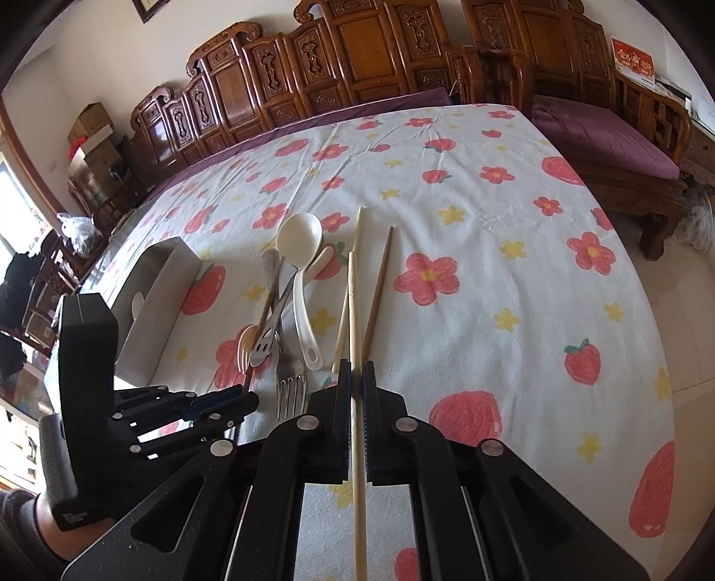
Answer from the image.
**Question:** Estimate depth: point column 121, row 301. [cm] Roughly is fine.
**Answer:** 31 centimeters.

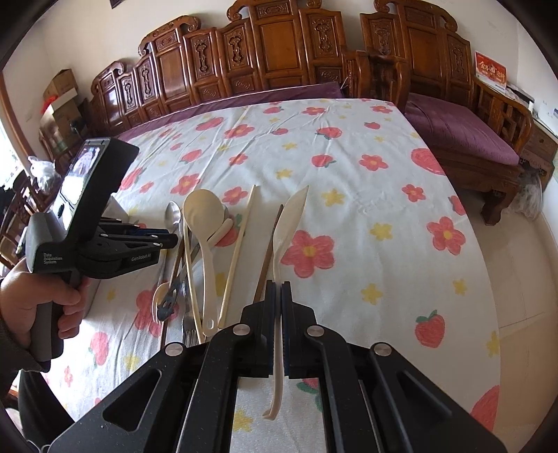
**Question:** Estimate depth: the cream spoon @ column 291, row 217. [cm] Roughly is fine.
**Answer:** 17 centimeters.

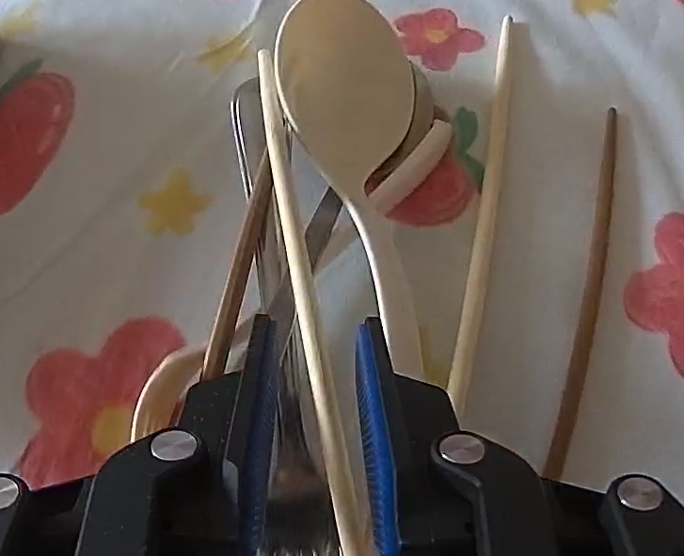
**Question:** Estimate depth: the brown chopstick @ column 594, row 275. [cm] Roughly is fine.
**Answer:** 16 centimeters.

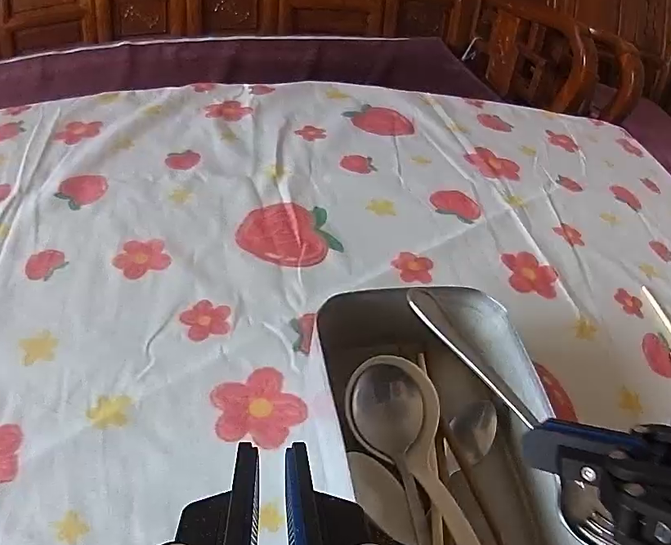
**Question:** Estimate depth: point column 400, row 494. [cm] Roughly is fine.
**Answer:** 24 centimeters.

